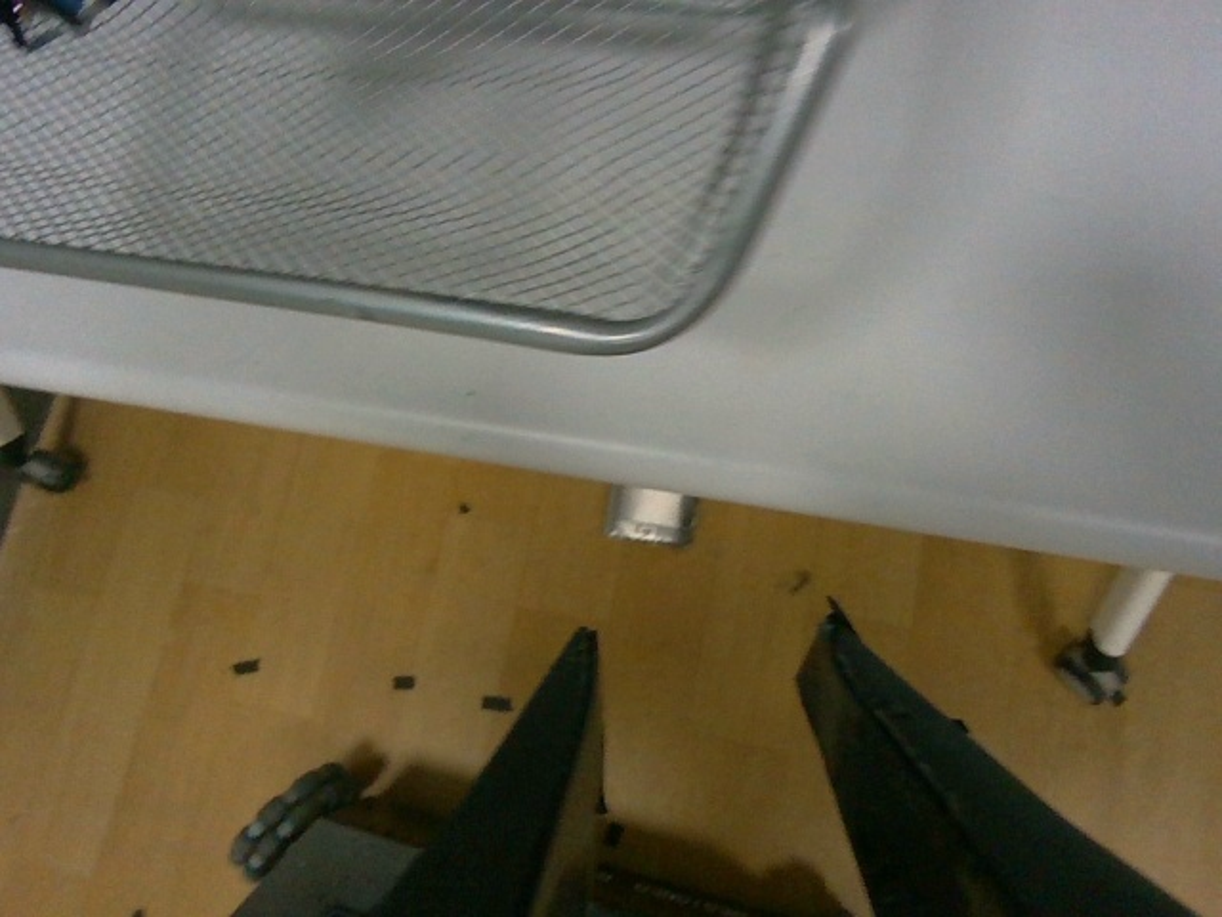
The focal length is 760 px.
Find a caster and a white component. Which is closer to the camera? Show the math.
Caster: pixel (325, 791), depth ≈ 91.4 cm
White component: pixel (1135, 593), depth ≈ 77.2 cm
Compare the depths: 77.2 < 91.4
Closer to the camera: white component
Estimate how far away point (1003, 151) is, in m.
0.224
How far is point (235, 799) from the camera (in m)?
1.021
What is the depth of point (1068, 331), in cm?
21.1
